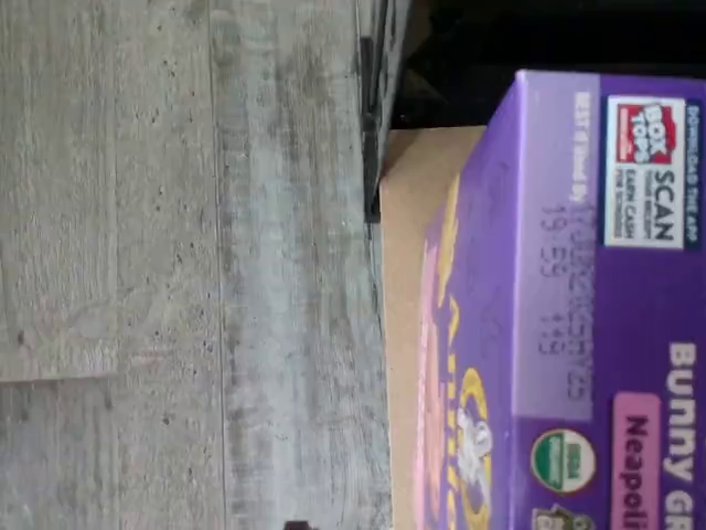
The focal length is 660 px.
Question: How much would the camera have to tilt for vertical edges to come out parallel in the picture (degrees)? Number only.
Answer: 83

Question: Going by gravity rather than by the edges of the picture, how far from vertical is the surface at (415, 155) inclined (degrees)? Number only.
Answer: 87

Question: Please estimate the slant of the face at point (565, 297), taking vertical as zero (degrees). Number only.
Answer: 82

